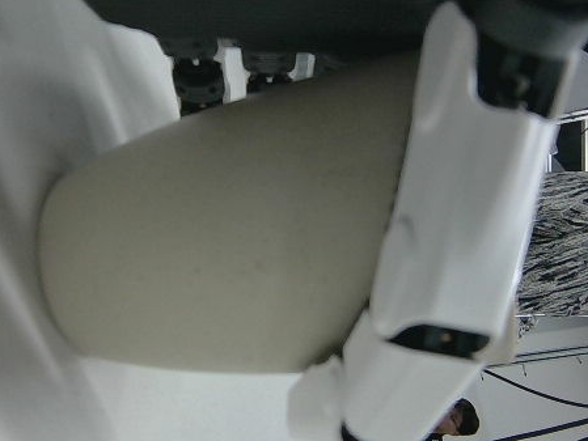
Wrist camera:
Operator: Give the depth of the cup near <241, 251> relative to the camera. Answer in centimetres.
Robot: 11 cm
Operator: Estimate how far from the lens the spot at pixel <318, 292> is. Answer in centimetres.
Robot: 11 cm
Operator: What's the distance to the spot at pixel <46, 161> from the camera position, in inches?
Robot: 6 in
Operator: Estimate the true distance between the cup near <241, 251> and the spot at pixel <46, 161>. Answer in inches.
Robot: 3 in
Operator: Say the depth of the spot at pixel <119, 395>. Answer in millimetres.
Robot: 175 mm
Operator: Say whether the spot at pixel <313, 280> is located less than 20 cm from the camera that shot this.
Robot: Yes
